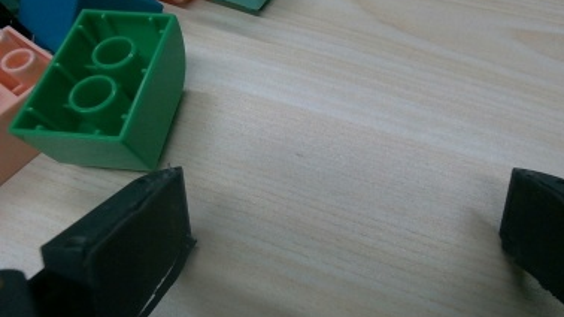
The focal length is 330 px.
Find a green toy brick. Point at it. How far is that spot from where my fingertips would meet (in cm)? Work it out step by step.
Where the fingertips would meet: at (341, 175), depth ≈ 11.2 cm
Green toy brick: at (96, 115), depth ≈ 9.2 cm
Ahead = object depth - fingertip depth = 9.2 - 11.2 = -2.0 cm
Right of the fingertips ≈ -7.2 cm
Down from the fingertips ≈ -1.8 cm
Distance = sqrt(ahead^2 + right^2 + down^2) = sqrt((-2.0)^2 + (-7.2)^2 + (-1.8)^2) = 7.7 cm
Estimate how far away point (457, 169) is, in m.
0.107
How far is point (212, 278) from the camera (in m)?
0.092
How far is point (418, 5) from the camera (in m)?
0.144
